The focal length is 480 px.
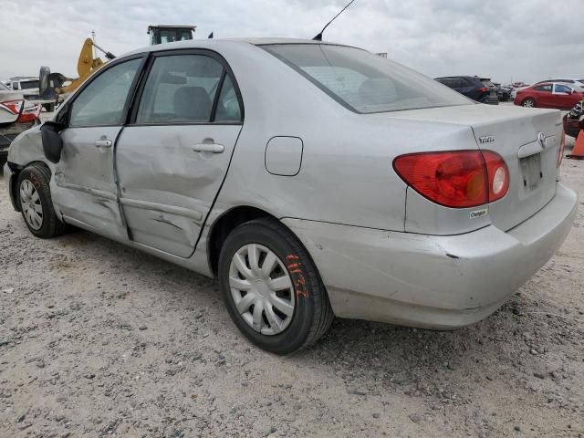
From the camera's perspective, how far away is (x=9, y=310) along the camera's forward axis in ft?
9.55

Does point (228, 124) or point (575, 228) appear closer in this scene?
point (228, 124)

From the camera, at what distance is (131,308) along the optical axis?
2918mm

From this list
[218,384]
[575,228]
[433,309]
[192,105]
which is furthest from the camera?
[575,228]

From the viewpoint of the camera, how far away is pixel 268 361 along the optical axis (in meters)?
2.36

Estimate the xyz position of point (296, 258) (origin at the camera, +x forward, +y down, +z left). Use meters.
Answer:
(2.12, 0.17, -0.02)

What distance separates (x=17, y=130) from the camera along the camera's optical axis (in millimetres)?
6984

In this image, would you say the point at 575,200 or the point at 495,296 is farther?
the point at 575,200

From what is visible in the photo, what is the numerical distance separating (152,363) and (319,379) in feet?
2.67

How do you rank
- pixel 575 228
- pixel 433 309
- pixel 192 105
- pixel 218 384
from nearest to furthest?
pixel 433 309 < pixel 218 384 < pixel 192 105 < pixel 575 228

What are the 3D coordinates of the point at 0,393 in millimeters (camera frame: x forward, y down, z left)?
(2145, 773, 1290)

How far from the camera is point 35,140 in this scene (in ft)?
12.9

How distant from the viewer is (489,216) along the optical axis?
1.86 m

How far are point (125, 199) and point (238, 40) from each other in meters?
1.18

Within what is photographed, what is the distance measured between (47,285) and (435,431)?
8.62 ft

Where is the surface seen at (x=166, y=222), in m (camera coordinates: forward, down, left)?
(2.74, 0.02, 0.71)

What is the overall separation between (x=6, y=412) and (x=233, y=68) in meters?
1.85

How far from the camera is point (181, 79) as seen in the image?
109 inches

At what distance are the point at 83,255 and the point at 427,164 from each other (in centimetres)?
300

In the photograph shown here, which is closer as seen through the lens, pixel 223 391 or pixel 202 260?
pixel 223 391

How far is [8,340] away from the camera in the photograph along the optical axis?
257 centimetres

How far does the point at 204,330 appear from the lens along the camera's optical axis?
2.66 metres

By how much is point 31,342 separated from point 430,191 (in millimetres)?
2165
